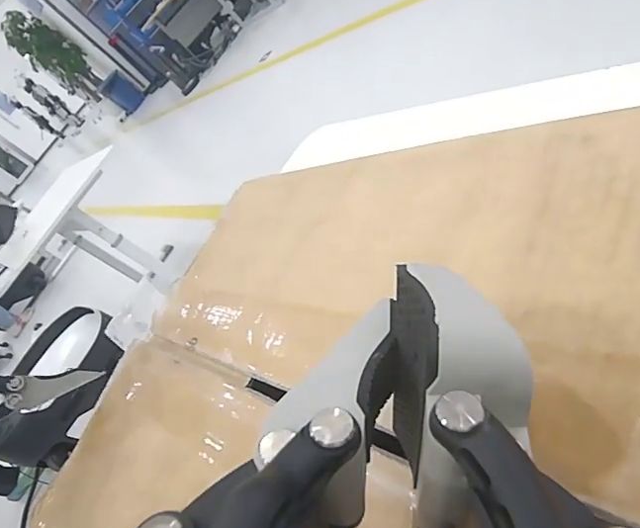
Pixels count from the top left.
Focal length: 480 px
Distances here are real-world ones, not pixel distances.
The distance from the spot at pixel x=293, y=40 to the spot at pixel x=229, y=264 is 379 centimetres.
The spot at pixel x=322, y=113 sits 251 centimetres from the camera.
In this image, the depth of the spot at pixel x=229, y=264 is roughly 27 centimetres.
